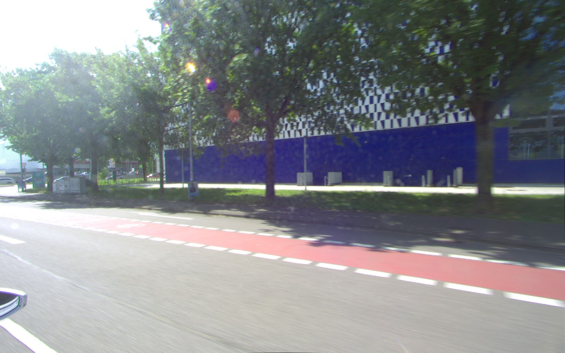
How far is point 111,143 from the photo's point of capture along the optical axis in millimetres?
32516

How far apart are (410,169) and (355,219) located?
55.3ft

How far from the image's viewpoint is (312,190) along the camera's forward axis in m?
22.2

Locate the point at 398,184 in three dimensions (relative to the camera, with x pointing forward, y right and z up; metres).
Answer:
(25.77, 10.32, -0.19)

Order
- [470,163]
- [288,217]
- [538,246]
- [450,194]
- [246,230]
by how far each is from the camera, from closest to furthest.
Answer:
[538,246] → [246,230] → [288,217] → [450,194] → [470,163]

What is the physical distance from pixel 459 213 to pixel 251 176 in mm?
26147

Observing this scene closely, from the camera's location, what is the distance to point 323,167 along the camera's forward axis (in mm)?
29642

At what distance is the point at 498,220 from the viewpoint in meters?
9.49

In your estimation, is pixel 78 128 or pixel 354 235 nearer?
pixel 354 235

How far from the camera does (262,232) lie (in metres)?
8.61

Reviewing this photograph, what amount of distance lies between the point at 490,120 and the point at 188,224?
11.6m

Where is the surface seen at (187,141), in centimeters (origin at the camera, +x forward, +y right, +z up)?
(2261, -750, 308)

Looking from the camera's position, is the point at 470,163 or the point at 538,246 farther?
the point at 470,163

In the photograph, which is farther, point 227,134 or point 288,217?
point 227,134

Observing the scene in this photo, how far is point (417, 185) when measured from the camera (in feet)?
81.9

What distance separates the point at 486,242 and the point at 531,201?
29.8 ft

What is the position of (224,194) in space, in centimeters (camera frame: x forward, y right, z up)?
(2274, -455, -91)

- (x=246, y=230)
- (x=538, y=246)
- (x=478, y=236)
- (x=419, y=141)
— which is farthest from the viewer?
(x=419, y=141)

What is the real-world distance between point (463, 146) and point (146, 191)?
2782 cm

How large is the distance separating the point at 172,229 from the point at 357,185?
761 inches

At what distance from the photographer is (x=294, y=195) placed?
19.6 meters

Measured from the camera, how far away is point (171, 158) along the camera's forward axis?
140ft

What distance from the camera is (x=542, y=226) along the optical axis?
8.43m
